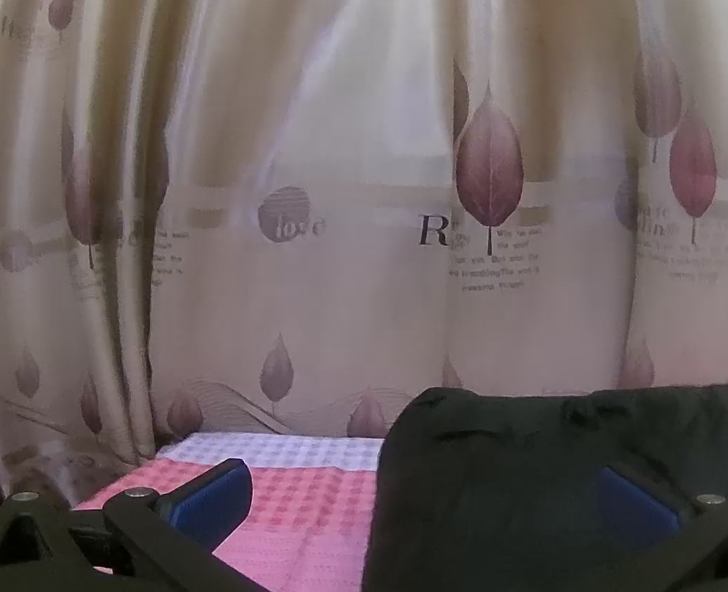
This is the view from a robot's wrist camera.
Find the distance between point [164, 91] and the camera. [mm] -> The camera is 686 mm from point [164, 91].
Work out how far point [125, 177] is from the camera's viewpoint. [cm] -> It's about 69.6 cm away.
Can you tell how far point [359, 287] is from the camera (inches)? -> 28.7 in or so.
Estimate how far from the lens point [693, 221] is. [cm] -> Roughly 56.9 cm from the viewpoint.
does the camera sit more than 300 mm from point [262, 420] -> yes
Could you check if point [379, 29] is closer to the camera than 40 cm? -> no
